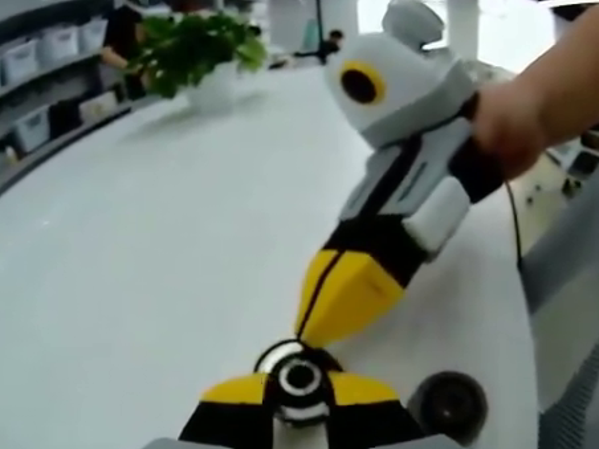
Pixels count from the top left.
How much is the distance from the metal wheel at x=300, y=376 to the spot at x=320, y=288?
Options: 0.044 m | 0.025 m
0.044 m
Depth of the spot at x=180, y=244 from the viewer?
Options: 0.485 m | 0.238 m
0.238 m
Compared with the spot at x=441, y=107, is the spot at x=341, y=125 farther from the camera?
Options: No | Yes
Yes
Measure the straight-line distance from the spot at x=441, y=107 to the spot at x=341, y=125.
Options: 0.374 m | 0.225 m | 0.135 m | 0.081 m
0.374 m
